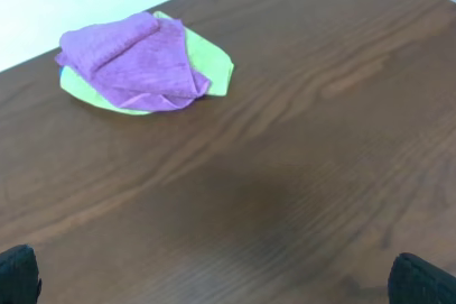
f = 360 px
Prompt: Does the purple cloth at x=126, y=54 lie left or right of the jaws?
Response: left

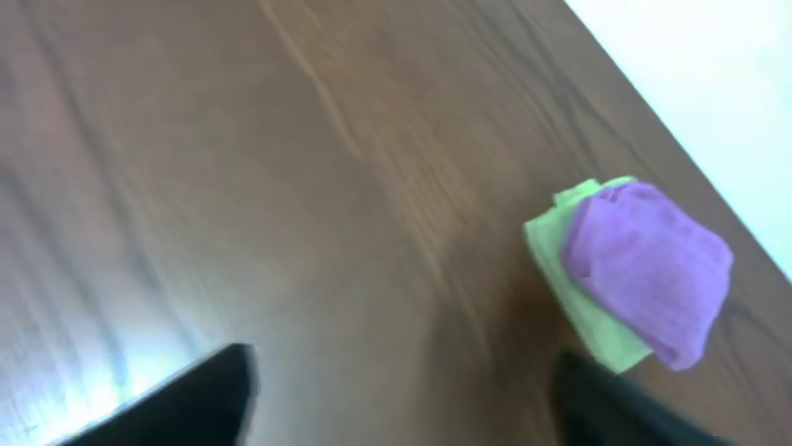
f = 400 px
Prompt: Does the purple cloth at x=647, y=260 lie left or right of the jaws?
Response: right

